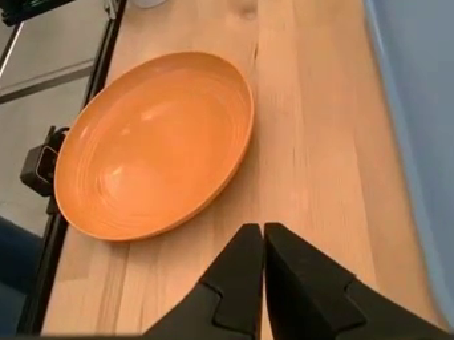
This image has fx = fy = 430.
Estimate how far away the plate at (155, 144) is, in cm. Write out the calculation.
Real size ~ 24.6 cm
Opposite edges: (75, 226), (234, 68)
Size in pixels = sqrt((234 - 75)**2 + (226 - 68)**2) = 224 px
Depth = focal length * real size / size in pixels = 430 * 24.6 / 224 = 47.2 cm
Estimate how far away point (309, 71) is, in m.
0.48
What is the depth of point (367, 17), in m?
0.46
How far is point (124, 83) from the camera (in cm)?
55.3
